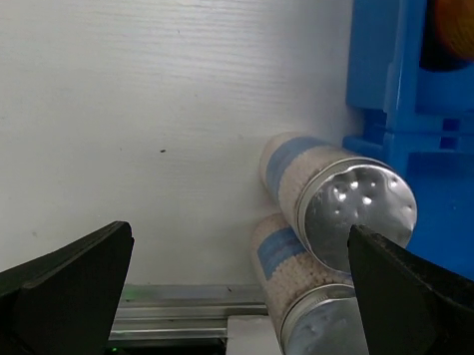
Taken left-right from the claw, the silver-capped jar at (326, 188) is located 1.6 in right.
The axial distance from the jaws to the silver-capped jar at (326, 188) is 1.4 in.
